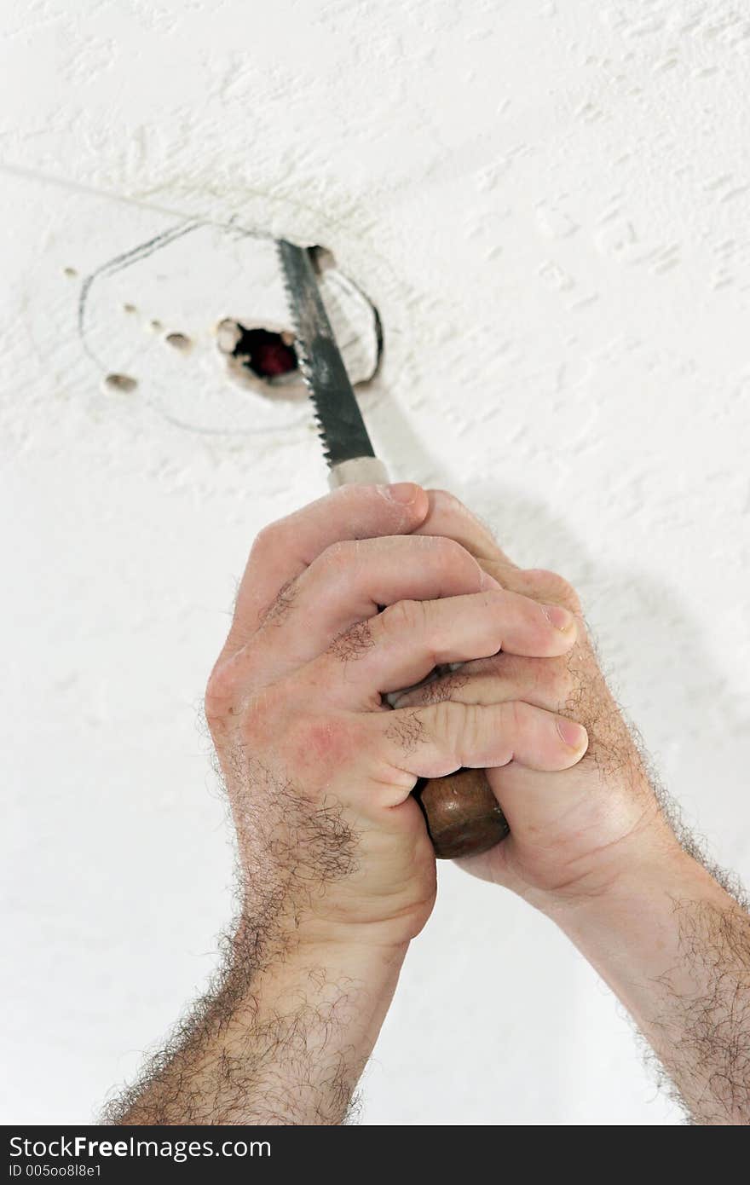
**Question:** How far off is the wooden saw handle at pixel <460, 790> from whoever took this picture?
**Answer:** From the viewpoint of this photo, the wooden saw handle at pixel <460, 790> is 17.3 inches away.

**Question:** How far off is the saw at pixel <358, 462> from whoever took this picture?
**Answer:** From the viewpoint of this photo, the saw at pixel <358, 462> is 19.4 inches away.

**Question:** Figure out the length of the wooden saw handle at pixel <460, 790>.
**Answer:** The actual length of the wooden saw handle at pixel <460, 790> is close to 5.0 inches.

